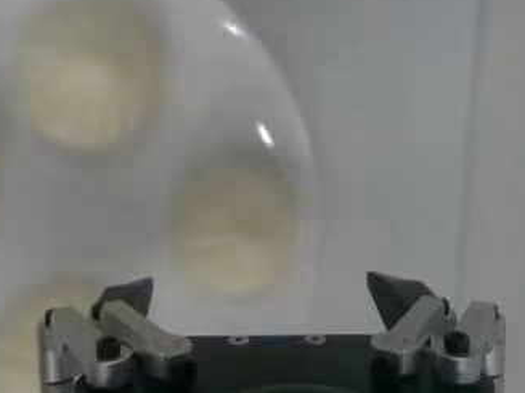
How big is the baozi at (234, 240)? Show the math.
Actual size ≈ 8.4 cm
Endpoints: (234, 167), (234, 297)
Size in pixels = 297 − 167 = 130 px
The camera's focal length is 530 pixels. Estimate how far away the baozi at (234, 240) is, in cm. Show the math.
Depth = focal length × actual size / size in pixels = 530 × 8.4 / 130 = 34.2 cm
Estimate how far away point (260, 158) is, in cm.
34.3
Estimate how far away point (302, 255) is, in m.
0.363
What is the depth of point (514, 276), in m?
0.420
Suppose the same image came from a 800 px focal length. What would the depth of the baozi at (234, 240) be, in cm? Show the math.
Depth = focal length × actual size / size in pixels = 800 × 8.4 / 130 = 51.7 cm
